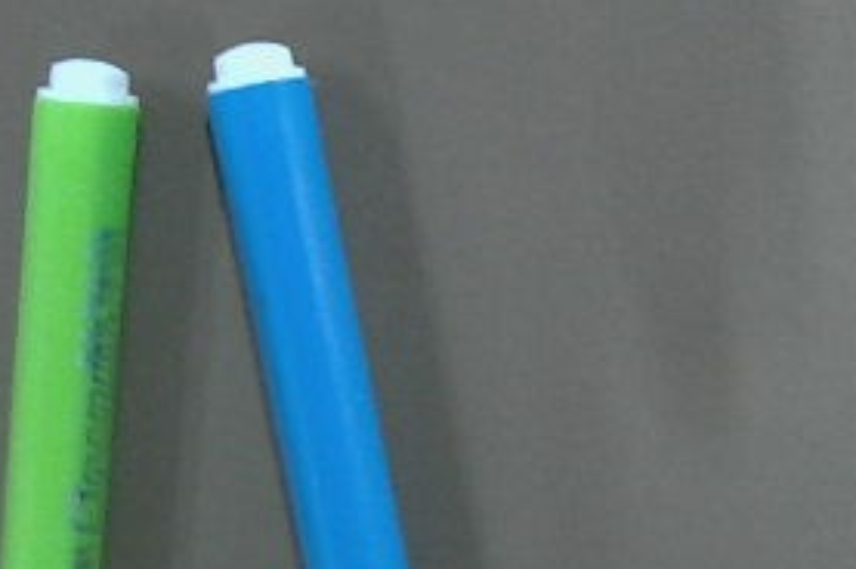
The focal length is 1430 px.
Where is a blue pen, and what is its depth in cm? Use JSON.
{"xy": [270, 162], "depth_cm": 19.7}
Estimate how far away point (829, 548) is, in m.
0.21
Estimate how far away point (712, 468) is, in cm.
21.4
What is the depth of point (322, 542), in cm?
19.5
